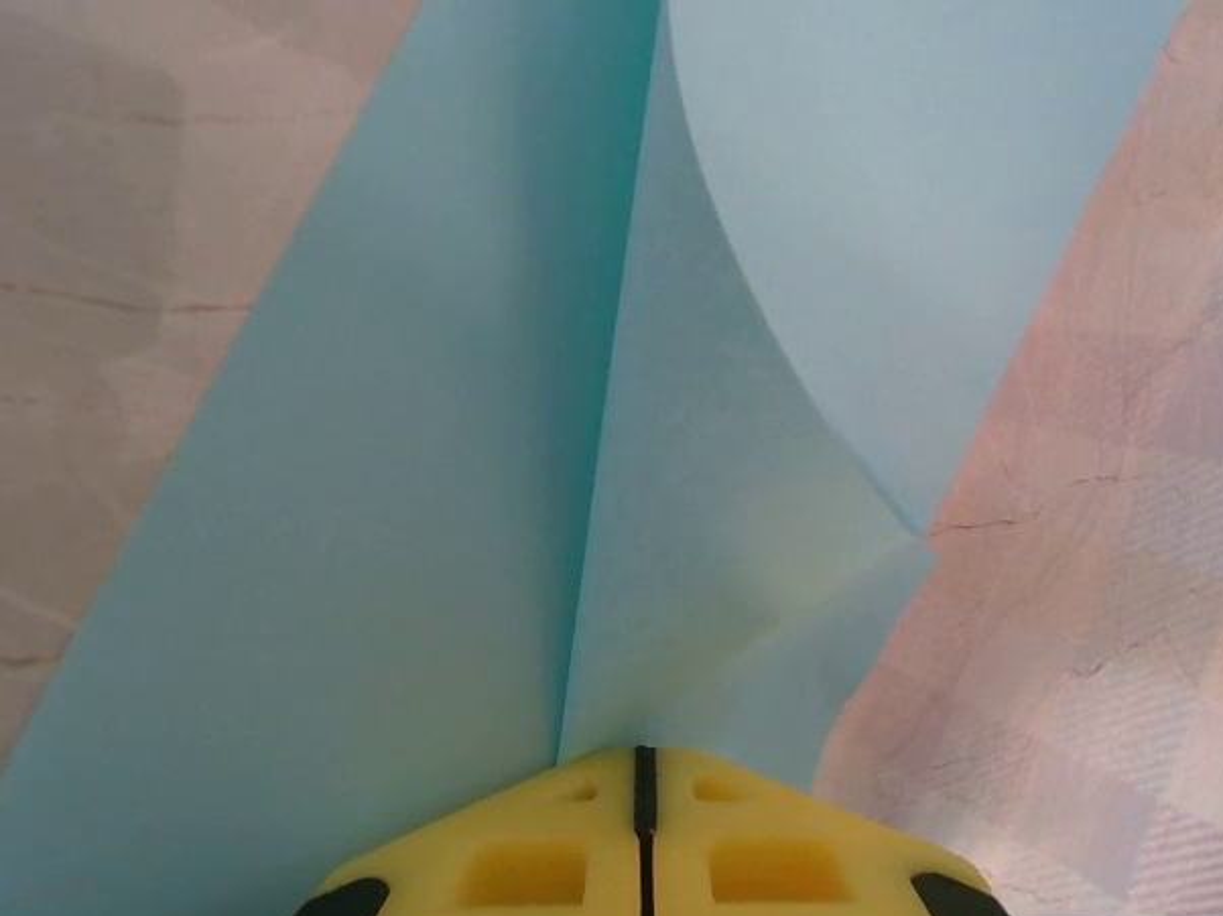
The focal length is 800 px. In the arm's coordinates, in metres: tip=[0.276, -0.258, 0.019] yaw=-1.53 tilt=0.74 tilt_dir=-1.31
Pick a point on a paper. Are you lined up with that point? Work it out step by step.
Paper: pixel (340, 638)
Spot straight below the gripper: (630, 781)
Error right in the picture ≈ -0.031 m
Error up in the picture ≈ 0.029 m
Picture right, in the arm's axes = (cos(yaw), sin(yaw)) = (cos(-1.53), sin(-1.53)) = (0.041, -0.999)
Picture up, in the arm's axes = (-sin(yaw), cos(yaw)) = (0.999, 0.041)
Move = error right · picture right + error up · picture up = -0.031 · (0.041, -0.999) + 0.029 · (0.999, 0.041) = (0.028, 0.032) m
New position = tip + move = (0.276, -0.258) + (0.028, 0.032) = (0.304, -0.226) m
Distance to move = √(0.028² + 0.032²) = 0.043 m
Lined up (within 0.02 m)? 0.043 ≥ 0.02, so no
